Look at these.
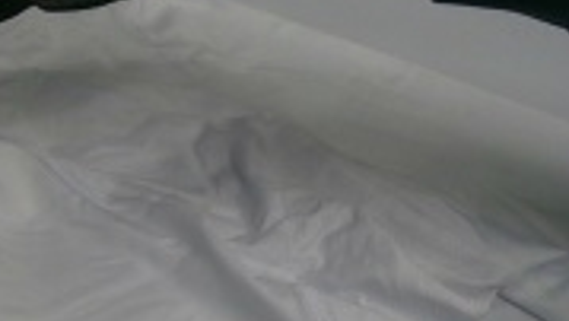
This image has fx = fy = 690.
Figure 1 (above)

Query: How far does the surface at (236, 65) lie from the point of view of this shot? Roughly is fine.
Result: 40 centimetres
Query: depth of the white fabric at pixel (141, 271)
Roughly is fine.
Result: 23 centimetres
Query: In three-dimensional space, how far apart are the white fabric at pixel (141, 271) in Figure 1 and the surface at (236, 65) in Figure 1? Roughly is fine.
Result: 20 centimetres
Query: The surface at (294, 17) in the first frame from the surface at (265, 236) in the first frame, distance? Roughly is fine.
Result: 26 centimetres
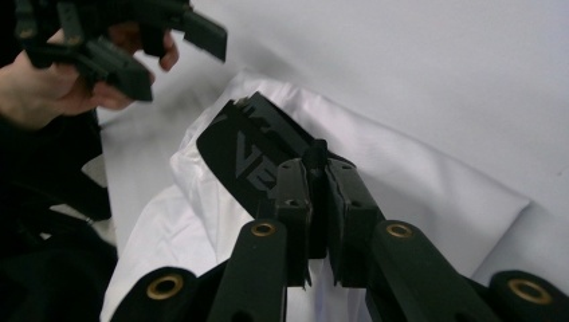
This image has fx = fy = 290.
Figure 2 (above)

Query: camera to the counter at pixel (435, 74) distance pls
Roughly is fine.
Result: 18 centimetres
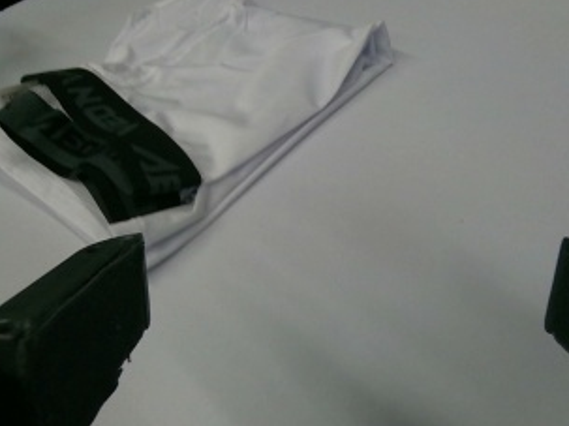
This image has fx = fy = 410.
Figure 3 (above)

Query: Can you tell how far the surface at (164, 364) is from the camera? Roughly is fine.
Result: 17 centimetres
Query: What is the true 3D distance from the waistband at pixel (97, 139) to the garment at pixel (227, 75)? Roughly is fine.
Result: 11 centimetres
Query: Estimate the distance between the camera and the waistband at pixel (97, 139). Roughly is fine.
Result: 23 centimetres
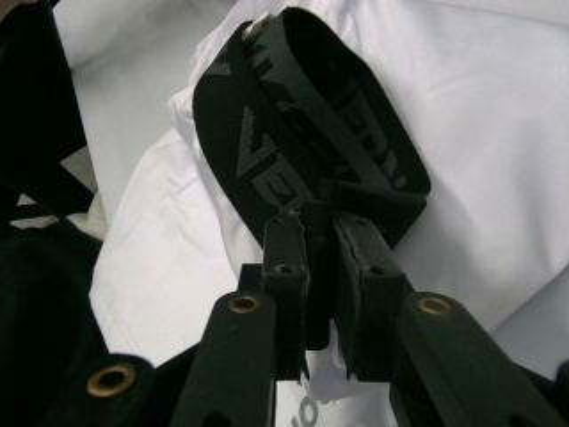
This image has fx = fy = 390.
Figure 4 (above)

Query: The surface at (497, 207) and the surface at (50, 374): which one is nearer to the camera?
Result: the surface at (497, 207)
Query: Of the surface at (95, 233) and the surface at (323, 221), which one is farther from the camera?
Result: the surface at (95, 233)
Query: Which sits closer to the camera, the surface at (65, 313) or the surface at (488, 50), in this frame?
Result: the surface at (488, 50)
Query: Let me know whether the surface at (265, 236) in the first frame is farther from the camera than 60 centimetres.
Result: nope
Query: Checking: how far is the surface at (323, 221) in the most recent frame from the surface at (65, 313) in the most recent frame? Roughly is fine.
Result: 27 centimetres
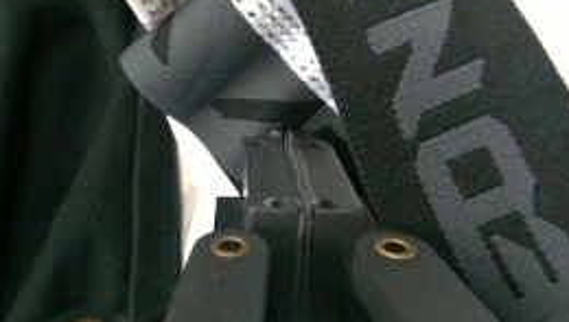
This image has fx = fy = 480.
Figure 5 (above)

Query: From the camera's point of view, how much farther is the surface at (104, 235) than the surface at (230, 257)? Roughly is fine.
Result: 12 centimetres
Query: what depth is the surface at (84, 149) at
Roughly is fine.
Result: 20 centimetres
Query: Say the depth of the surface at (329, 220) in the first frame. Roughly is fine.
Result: 28 centimetres
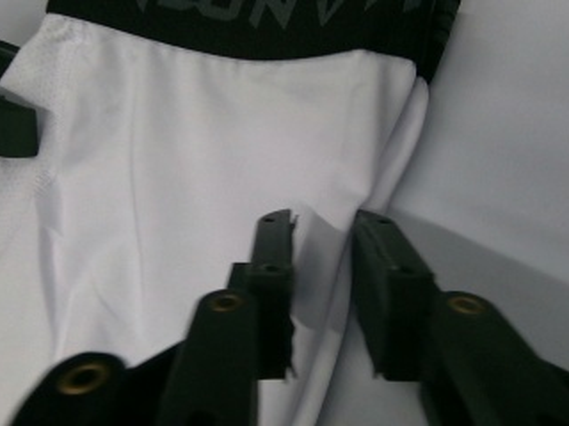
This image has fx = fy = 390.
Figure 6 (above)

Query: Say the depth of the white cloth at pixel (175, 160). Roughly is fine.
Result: 12 centimetres
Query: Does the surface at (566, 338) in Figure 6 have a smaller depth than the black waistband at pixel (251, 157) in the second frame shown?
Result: yep
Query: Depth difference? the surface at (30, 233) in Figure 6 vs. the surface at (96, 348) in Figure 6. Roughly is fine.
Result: 3 centimetres
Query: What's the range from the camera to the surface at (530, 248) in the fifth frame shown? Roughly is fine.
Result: 8 centimetres
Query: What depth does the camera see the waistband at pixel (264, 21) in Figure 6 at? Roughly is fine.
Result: 12 centimetres
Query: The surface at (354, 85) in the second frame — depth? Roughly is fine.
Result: 21 centimetres
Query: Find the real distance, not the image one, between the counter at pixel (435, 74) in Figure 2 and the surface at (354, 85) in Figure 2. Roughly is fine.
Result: 5 centimetres
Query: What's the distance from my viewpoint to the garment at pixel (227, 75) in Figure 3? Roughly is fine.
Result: 30 centimetres
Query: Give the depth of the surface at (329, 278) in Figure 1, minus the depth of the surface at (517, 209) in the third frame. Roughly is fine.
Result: 8 centimetres
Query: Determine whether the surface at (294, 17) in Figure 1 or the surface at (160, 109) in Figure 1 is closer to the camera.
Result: the surface at (160, 109) in Figure 1
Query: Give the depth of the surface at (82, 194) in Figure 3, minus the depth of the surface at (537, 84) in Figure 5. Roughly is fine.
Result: 15 centimetres
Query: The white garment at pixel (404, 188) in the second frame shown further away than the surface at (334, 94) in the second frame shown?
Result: nope
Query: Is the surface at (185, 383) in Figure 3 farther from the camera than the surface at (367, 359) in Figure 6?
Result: yep
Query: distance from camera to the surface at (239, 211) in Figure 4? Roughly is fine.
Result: 15 centimetres
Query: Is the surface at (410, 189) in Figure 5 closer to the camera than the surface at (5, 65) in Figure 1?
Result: yep
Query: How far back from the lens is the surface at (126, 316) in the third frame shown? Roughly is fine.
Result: 8 centimetres
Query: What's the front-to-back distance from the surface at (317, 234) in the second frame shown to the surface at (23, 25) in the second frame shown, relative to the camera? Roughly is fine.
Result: 7 centimetres
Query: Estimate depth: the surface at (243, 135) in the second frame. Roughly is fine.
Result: 15 centimetres
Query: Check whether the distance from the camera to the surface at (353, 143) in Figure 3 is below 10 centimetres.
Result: nope
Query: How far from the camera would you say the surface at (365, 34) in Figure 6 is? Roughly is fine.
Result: 10 centimetres
